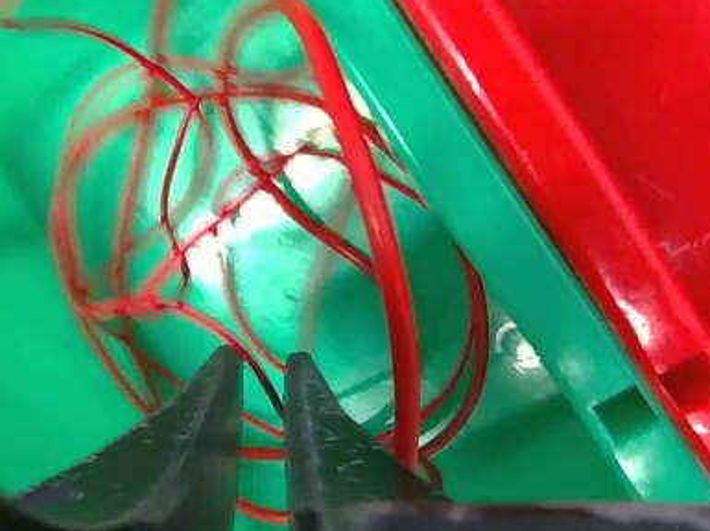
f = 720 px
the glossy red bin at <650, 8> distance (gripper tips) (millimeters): 114
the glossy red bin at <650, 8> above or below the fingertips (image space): above
